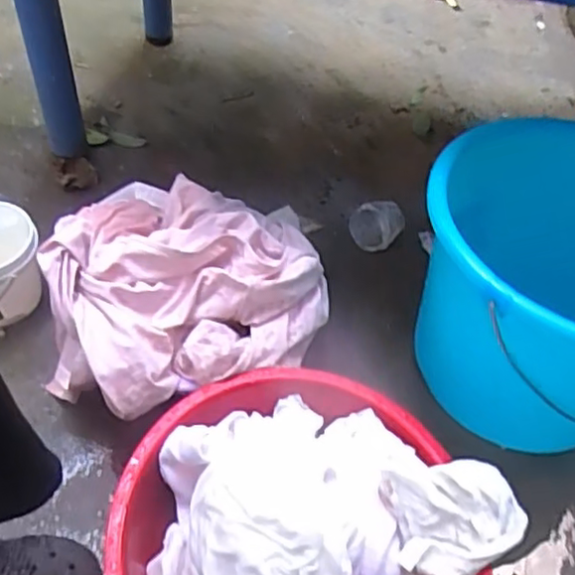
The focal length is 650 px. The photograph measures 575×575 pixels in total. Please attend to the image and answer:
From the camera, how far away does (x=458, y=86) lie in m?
1.27

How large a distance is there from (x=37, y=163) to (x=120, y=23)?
48.5cm

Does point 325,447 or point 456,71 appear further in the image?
point 456,71

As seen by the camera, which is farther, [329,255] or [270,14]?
[270,14]

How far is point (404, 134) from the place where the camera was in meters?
1.19

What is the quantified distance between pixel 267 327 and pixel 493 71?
2.836ft

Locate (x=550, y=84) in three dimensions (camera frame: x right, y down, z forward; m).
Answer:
(0.520, -0.403, 1.284)

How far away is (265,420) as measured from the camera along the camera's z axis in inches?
28.74

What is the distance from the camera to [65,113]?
1007 millimetres

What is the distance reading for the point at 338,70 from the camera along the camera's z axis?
127.9 cm

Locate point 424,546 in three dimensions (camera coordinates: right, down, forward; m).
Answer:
(0.123, 0.232, 0.624)

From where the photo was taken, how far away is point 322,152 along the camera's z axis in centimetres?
107.2

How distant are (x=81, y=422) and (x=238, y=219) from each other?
310 mm

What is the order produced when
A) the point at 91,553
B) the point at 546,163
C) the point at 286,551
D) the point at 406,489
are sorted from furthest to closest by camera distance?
1. the point at 546,163
2. the point at 91,553
3. the point at 406,489
4. the point at 286,551

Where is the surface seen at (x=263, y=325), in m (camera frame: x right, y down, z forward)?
(-0.028, 0.041, 0.738)

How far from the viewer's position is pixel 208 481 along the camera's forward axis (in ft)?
2.00

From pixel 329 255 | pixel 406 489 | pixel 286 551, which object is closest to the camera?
pixel 286 551

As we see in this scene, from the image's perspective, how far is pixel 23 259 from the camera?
755 mm

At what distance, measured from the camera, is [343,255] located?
98.9 cm

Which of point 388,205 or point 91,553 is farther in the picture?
point 388,205

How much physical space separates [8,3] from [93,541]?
1.18 metres

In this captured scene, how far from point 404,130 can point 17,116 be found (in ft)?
2.29

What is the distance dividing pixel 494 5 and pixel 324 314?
1052mm
